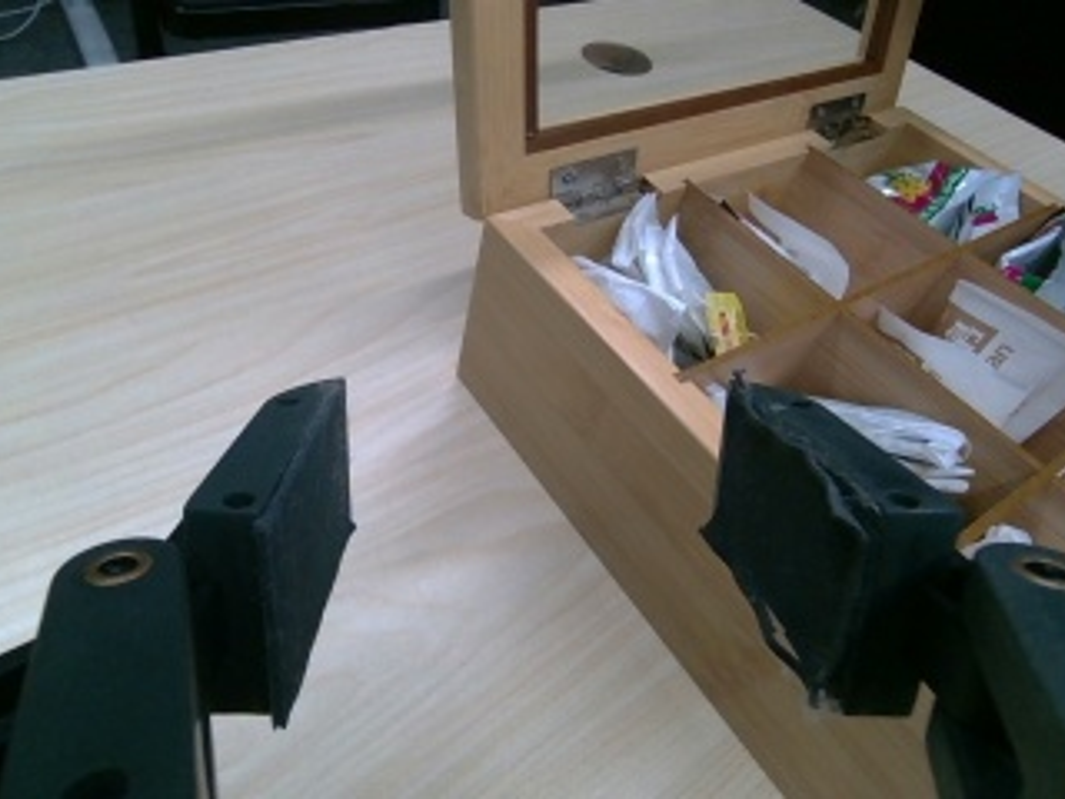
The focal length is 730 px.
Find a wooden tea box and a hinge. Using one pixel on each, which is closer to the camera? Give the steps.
Wooden tea box: pixel (797, 124), depth: about 29.1 cm
Hinge: pixel (597, 184), depth: about 24.5 cm
Compare the depths: 24.5 < 29.1
Answer: hinge
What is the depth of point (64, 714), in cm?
5.0
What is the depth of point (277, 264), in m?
0.31
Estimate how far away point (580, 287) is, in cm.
20.8
